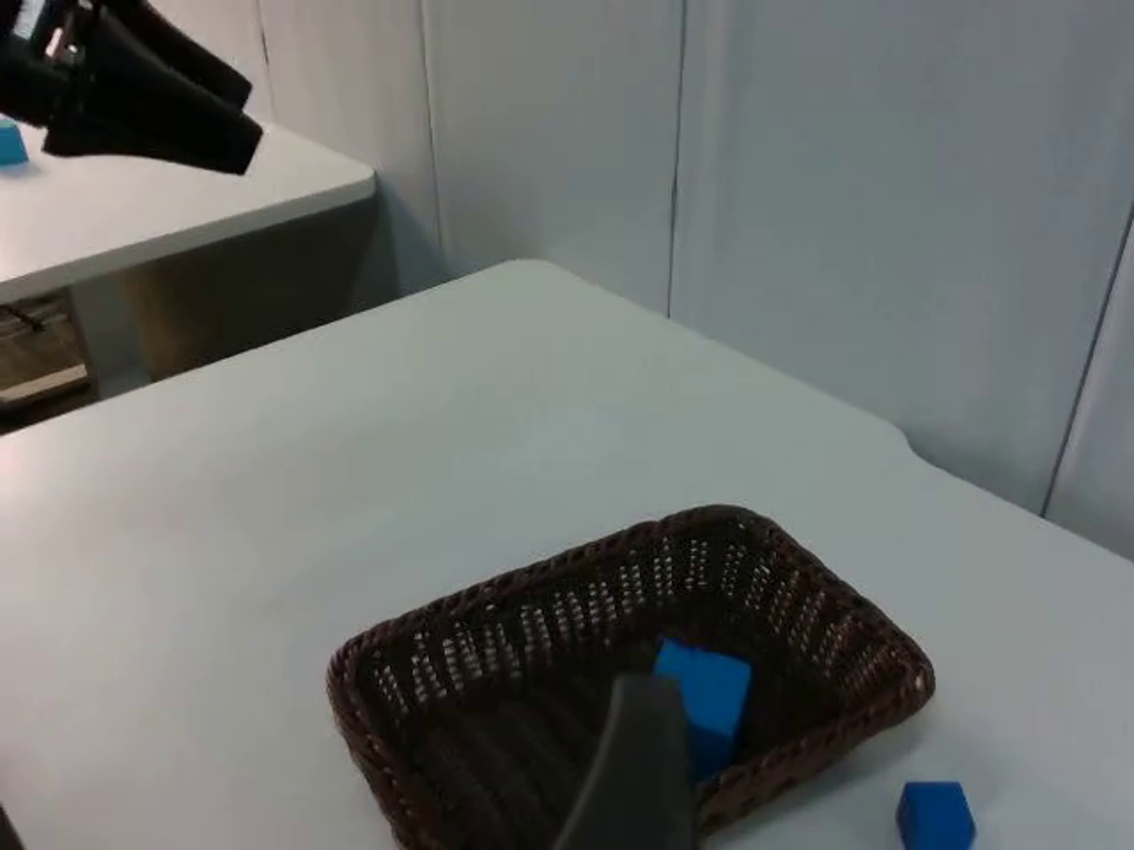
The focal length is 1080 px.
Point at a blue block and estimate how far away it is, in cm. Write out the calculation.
Pixel: (934, 819)
Edge pixels: (897, 815), (971, 815)
Size in pixels = 971 - 897 = 74 px
Real size ~ 3.8 cm
Distance = focal length * real size / size in pixels = 1080 * 3.8 / 74 = 55.5 cm
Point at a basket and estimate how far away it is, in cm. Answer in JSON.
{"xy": [470, 700], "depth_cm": 63.1}
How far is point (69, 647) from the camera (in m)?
0.688
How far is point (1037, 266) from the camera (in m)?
0.760
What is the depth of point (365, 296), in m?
1.539
